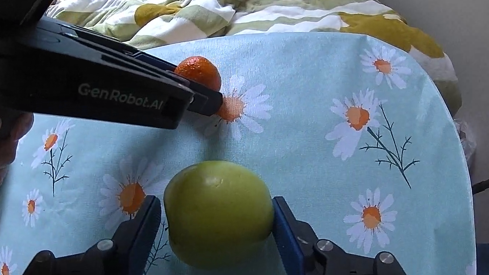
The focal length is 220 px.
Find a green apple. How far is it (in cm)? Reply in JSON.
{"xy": [217, 204], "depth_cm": 9.0}
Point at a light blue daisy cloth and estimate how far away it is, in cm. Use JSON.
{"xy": [345, 128], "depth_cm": 14.0}
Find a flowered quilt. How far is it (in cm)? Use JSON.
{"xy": [148, 13], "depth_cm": 53.3}
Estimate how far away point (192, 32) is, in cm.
44.0
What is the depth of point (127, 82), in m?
0.064
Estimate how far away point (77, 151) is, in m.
0.180
